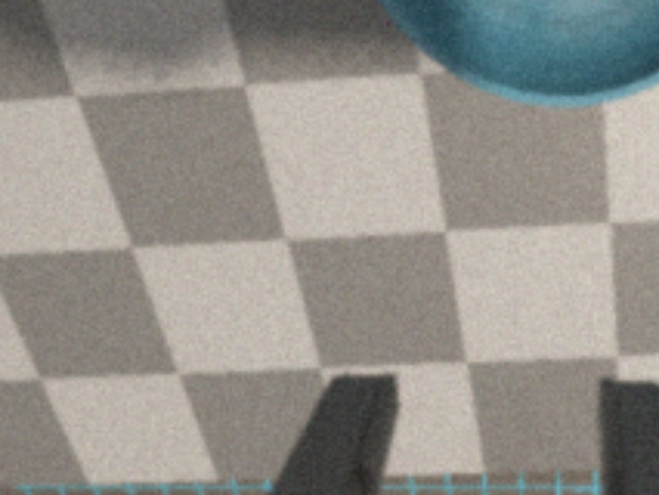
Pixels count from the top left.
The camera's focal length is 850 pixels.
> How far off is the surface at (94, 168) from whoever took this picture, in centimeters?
31.0
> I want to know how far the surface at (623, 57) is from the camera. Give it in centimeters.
22.0
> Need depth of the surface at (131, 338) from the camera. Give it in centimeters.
34.5
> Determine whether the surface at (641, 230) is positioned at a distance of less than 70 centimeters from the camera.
yes
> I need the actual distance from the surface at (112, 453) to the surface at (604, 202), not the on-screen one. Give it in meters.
0.228
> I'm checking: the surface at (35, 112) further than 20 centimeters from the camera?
yes
